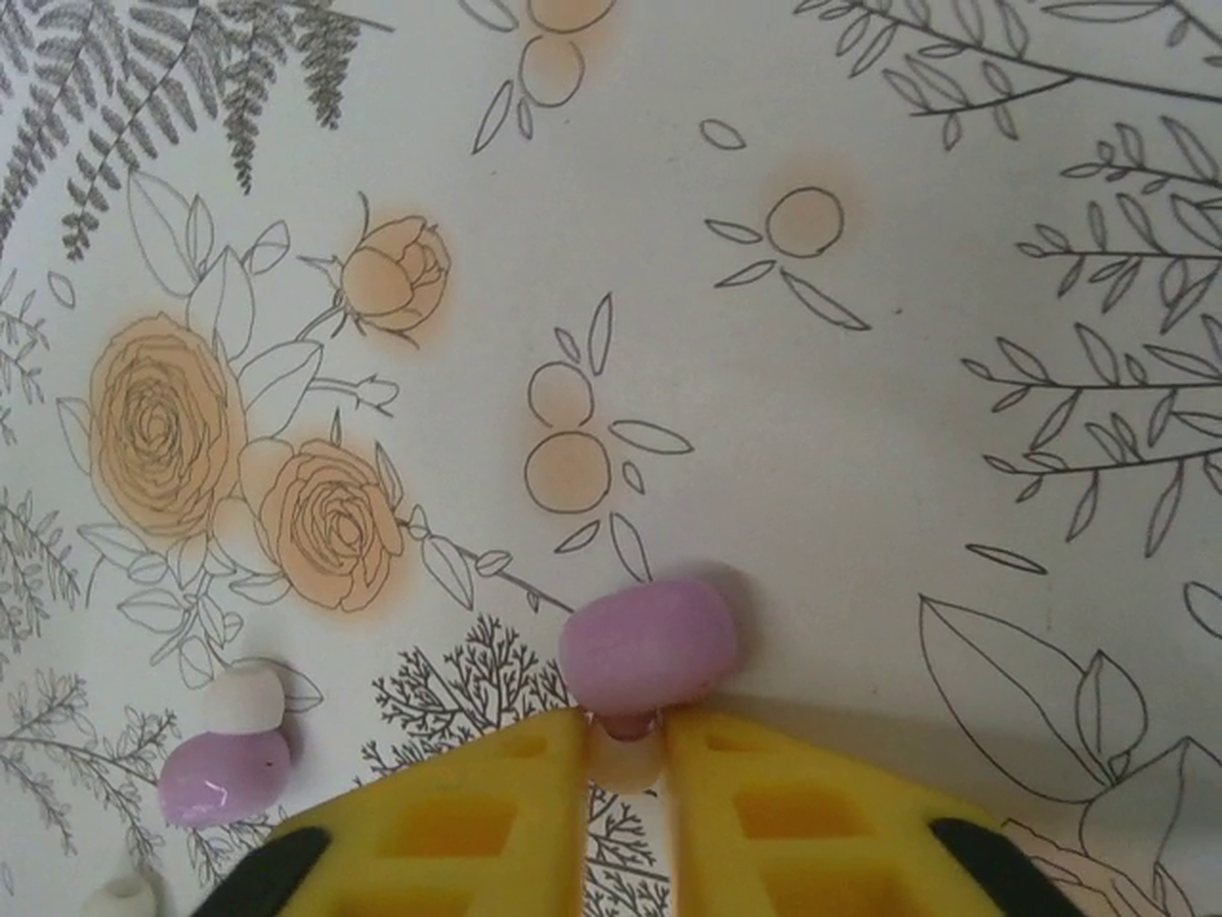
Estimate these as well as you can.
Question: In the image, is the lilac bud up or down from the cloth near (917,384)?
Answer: down

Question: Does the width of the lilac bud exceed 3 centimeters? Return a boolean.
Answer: false

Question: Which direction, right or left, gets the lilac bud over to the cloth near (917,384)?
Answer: right

